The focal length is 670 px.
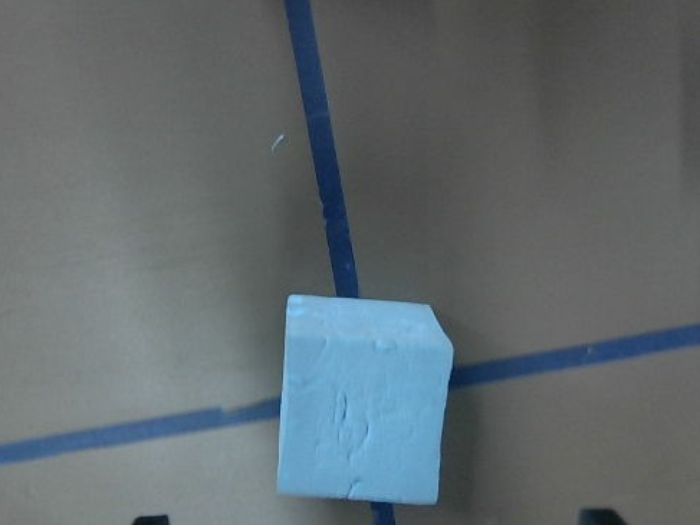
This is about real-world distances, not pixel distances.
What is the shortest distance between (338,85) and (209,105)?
2.07 inches

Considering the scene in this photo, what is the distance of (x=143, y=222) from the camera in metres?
0.276

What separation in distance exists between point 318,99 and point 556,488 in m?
0.206

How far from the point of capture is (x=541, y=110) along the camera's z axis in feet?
0.908

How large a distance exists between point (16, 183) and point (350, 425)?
16.8 cm

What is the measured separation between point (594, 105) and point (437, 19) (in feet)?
0.238

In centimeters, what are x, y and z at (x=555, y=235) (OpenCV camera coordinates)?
(8.7, -1.1, 28.7)

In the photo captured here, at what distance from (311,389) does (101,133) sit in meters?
0.135

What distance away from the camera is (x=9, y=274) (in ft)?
0.910

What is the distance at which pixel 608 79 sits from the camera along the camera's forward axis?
0.905ft

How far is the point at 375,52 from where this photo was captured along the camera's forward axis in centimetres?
26.9

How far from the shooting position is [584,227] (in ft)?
0.943

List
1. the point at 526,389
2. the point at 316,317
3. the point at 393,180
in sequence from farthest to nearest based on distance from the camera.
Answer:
1. the point at 526,389
2. the point at 393,180
3. the point at 316,317

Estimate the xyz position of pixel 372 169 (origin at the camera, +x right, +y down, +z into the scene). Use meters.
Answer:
(0.009, -0.038, 0.277)

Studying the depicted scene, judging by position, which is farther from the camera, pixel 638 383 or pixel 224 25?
pixel 638 383

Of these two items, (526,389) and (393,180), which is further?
(526,389)

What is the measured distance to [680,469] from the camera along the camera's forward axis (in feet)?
1.024

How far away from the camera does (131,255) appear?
27.9 centimetres

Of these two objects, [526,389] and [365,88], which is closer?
[365,88]

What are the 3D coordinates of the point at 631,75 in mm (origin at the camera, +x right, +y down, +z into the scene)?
(113, -75, 276)

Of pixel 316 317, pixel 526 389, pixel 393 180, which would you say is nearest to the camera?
pixel 316 317

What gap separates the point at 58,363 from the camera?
286 millimetres

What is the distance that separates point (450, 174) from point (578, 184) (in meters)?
0.054
